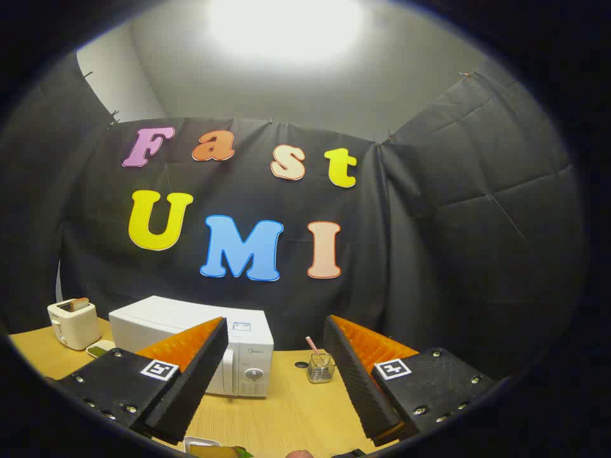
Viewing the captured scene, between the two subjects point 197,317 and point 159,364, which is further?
point 197,317

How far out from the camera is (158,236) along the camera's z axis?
0.755m

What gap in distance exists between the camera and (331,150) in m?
1.091

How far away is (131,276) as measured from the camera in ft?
2.163

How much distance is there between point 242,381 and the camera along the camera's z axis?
332mm

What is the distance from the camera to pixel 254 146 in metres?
0.988

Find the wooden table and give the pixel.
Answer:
(280, 413)

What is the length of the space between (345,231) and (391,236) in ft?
0.718

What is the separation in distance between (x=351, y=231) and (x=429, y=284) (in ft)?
1.537

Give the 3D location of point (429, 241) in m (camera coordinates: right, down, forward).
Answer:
(0.500, 0.050, 0.732)

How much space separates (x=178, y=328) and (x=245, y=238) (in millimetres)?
569

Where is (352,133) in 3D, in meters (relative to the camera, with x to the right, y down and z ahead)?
(0.329, -0.725, 1.238)

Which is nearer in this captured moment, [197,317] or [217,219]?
[197,317]

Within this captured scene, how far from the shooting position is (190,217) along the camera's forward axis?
824 millimetres

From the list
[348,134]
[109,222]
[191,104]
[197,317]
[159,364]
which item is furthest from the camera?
[191,104]

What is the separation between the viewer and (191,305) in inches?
20.92

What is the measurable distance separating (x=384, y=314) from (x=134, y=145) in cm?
165.3

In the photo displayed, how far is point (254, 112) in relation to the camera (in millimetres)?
1858
